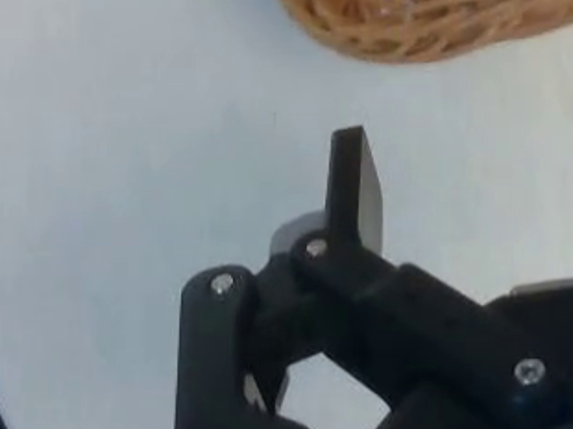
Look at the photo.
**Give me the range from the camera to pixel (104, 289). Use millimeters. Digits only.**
483

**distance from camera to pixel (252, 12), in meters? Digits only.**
0.395

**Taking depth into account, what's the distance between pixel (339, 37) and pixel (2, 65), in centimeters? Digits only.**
15.2

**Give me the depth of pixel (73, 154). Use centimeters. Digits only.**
44.4

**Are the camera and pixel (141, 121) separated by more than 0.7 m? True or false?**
false

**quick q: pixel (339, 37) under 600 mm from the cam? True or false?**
true

